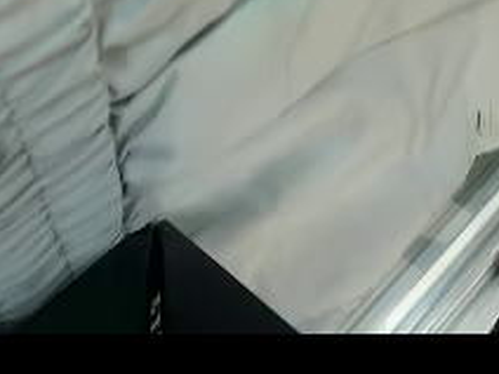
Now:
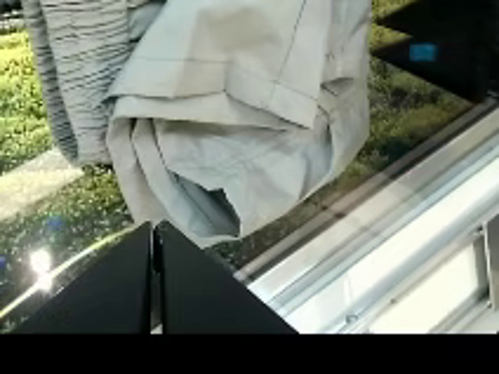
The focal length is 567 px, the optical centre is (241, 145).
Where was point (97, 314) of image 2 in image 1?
on the gripper
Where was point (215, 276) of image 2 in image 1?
on the gripper
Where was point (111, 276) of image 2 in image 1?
on the gripper
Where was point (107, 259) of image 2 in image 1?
on the gripper
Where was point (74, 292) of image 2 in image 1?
on the gripper
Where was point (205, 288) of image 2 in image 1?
on the gripper
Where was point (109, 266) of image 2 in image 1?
on the gripper
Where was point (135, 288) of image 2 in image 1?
on the gripper
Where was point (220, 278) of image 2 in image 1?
on the gripper
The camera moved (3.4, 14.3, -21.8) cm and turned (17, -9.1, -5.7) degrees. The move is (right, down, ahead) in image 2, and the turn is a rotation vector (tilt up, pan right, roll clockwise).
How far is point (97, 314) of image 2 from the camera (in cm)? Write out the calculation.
Match in image 1: it moves with the camera, so can't triangulate
Depth by eye ≈ 10.4 cm
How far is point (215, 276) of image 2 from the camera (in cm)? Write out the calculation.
Match in image 1: it moves with the camera, so can't triangulate
Depth by eye ≈ 12.3 cm
